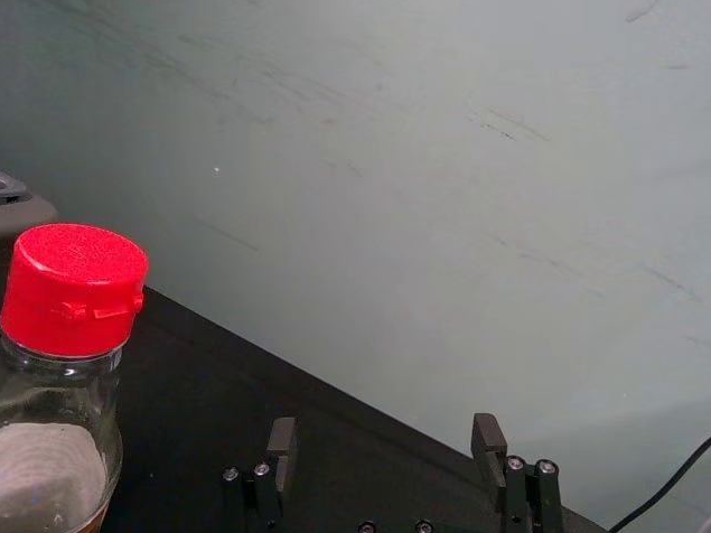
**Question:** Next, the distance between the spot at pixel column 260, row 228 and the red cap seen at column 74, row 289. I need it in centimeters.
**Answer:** Estimated: 57.6 centimeters.

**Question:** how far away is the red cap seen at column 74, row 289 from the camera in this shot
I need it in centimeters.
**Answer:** Roughly 10.7 centimeters.

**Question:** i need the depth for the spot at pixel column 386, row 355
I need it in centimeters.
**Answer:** Around 69.6 centimeters.

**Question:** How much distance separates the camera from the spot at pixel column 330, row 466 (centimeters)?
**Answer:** Maybe 31.9 centimeters.

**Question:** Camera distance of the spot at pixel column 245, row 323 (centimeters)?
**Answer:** 73.0 centimeters or so.

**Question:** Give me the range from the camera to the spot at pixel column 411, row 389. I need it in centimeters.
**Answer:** Looks like 70.6 centimeters.

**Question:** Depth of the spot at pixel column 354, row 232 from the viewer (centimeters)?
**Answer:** 64.6 centimeters from the camera.

